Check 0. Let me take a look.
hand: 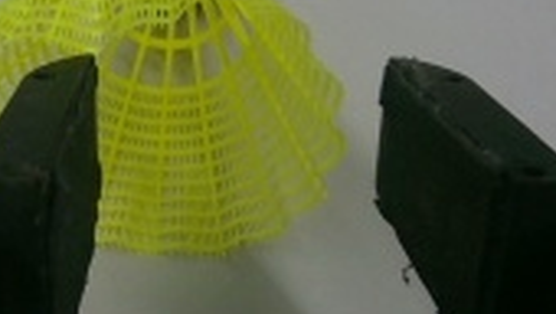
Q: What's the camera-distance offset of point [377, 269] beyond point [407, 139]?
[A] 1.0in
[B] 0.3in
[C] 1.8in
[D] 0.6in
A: C
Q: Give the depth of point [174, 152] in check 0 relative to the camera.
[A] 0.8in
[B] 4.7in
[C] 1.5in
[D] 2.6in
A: B
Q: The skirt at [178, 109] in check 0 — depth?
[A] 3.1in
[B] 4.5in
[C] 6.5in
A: B
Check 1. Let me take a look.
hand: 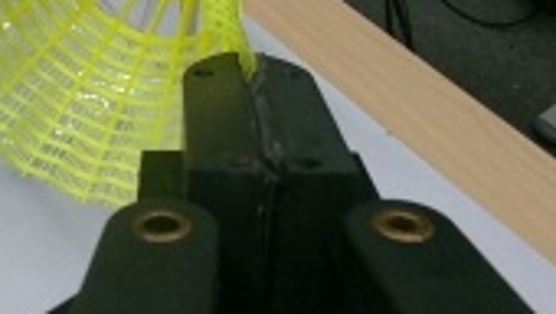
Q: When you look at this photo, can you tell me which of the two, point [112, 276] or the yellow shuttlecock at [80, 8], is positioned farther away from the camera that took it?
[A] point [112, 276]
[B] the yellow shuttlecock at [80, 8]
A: B
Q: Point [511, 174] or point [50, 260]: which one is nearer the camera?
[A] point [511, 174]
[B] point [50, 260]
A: B
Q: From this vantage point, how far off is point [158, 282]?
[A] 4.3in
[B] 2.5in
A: B
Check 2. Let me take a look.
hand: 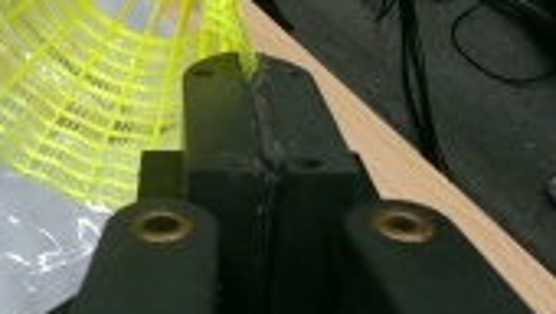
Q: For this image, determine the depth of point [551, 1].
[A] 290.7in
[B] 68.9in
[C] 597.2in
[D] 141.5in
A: B
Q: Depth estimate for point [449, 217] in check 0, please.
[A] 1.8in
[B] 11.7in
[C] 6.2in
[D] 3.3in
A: D
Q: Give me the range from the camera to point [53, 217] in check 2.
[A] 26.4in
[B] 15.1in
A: B
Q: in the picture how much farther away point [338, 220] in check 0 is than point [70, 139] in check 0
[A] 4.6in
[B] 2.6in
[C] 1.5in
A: B
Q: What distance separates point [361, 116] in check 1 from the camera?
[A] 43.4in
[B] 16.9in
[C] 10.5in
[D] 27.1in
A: B
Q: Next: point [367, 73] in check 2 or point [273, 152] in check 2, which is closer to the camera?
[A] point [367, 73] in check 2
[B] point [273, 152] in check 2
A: B
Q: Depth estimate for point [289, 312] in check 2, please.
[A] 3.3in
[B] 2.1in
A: A
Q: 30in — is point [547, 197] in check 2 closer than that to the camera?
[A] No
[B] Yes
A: A
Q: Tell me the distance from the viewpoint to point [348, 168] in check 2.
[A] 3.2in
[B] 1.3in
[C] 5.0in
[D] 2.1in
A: A
